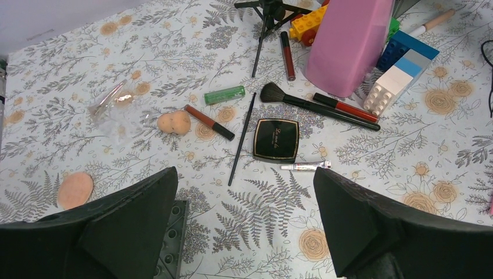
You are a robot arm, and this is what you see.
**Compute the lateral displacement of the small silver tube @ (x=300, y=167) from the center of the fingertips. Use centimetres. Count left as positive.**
-7.8

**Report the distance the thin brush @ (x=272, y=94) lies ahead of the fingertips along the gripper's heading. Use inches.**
9.5

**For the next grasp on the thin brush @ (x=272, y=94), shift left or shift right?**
right

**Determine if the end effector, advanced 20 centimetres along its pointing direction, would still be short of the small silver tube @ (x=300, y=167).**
nope

